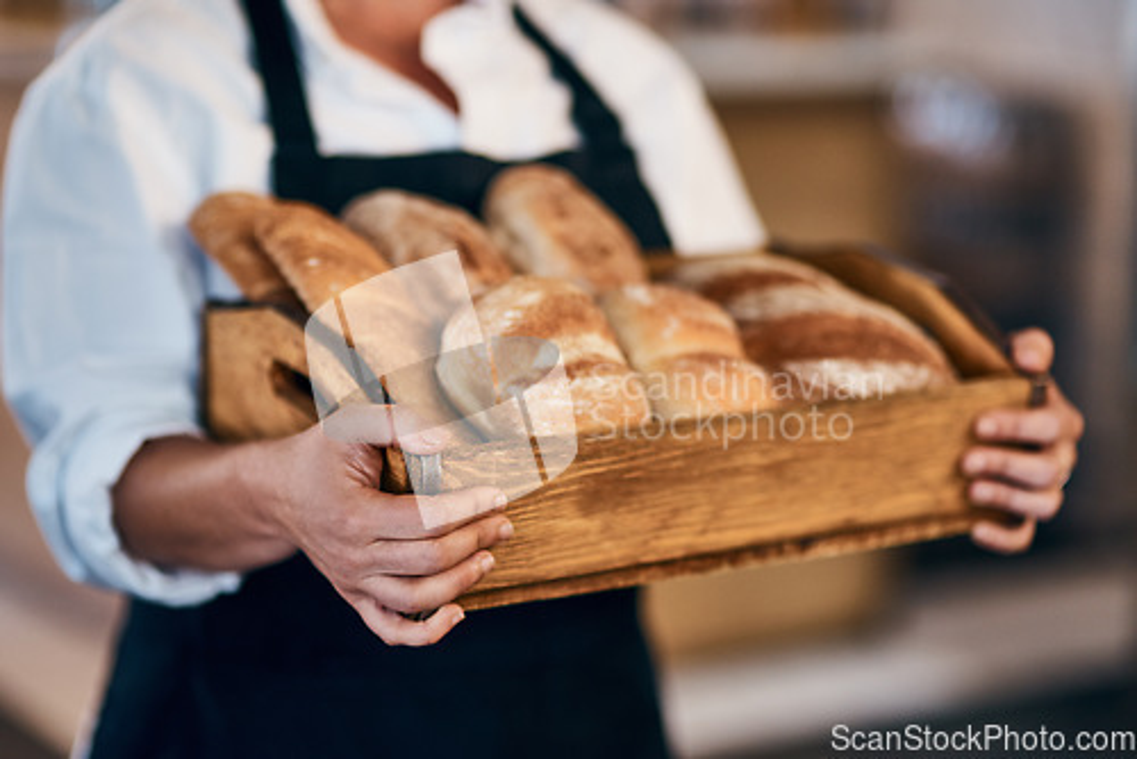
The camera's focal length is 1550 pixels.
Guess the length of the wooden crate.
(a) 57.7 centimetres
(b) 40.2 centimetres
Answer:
(b)
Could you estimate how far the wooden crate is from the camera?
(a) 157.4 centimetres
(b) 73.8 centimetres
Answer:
(b)
